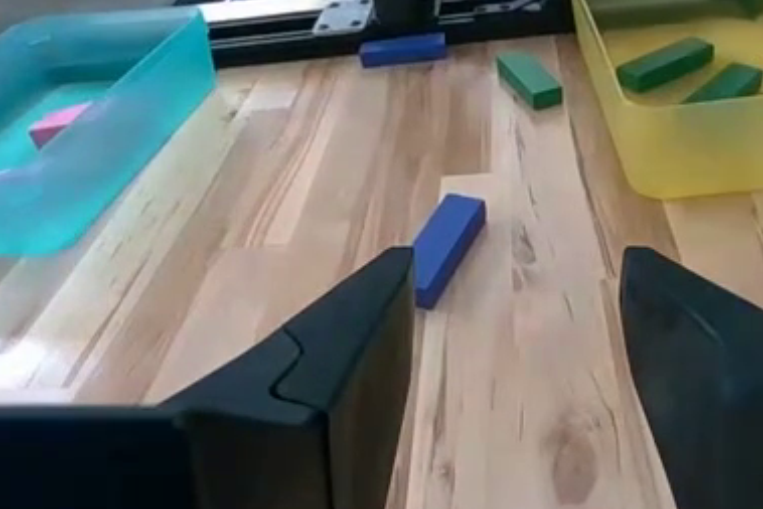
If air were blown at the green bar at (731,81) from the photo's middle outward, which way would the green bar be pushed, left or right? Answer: right
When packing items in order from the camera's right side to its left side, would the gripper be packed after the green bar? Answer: yes
